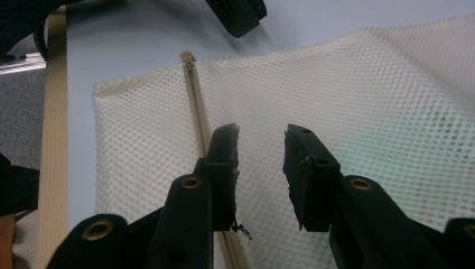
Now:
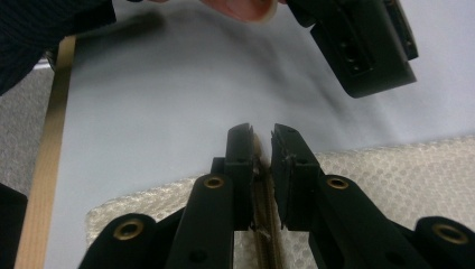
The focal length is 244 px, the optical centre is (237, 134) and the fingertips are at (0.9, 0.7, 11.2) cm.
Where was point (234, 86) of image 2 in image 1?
[176, 38]
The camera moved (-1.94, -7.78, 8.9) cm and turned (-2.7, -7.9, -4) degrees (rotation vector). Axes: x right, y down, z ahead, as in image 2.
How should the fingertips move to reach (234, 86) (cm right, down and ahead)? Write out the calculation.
Match in image 1: (176, 38)
Lens distortion: small
Corrected for the turn = (176, 38) rotated by (2.7, 7.9, 4) degrees = (217, 24)
Disparity in y = 24 - 86 = -62 px
Pixels from centre = 24 - 134 = -110 px
Depth = (focal length × move down - pixels from centre × move ahead) / disparity = (244 × (-7.78) - (-110) × 8.9) / (-62) = (-1898.32 - (-979)) / (-62) = -919.32 / (-62) = 14.8 cm
Right of the camera = (x - centre x) × depth / focal length = (234 - 237) × 14.8 / 244 = -0.2 cm
Down from the camera = (y - centre y) × depth / focal length = (86 - 134) × 14.8 / 244 = -2.9 cm
From the fingertips = (right, down, depth) - fingertips = (-0.2, -2.9, 14.8) - (0.9, 0.7, 11.2) = (-1.1, -3.6, 3.6) cm
Between the fingers? no
